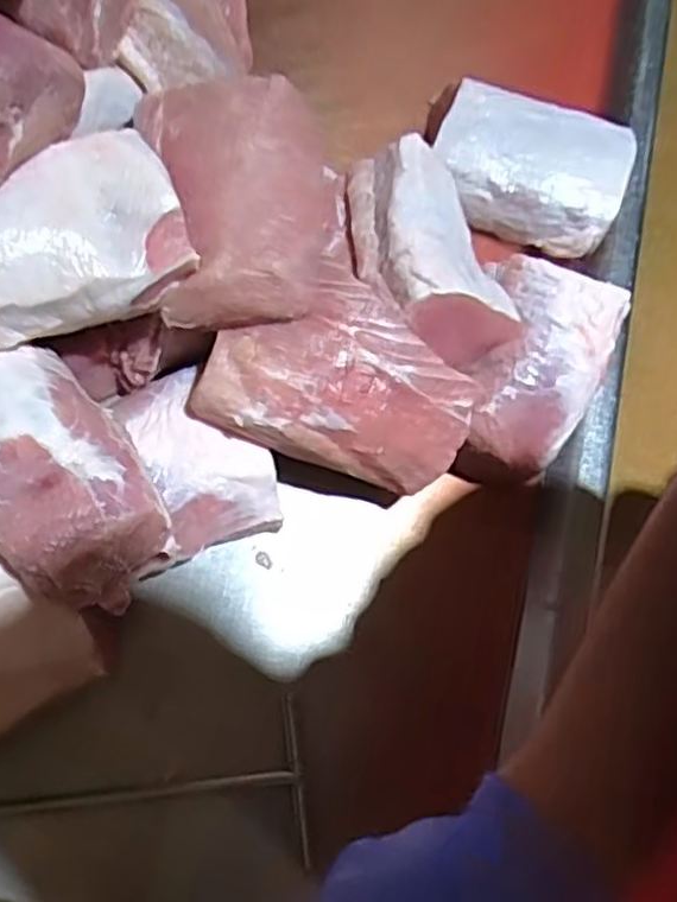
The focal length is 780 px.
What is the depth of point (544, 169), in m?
0.616
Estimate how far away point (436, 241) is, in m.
0.552
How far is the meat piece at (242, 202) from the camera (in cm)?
55.3
